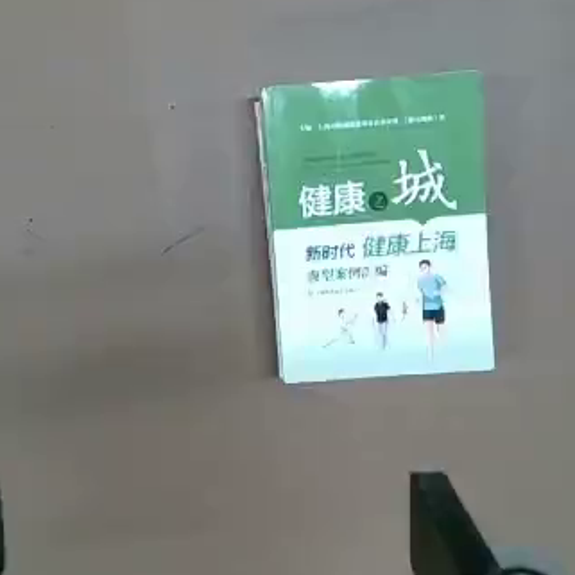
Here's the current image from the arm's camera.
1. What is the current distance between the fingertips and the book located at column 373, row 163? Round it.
About 17 in
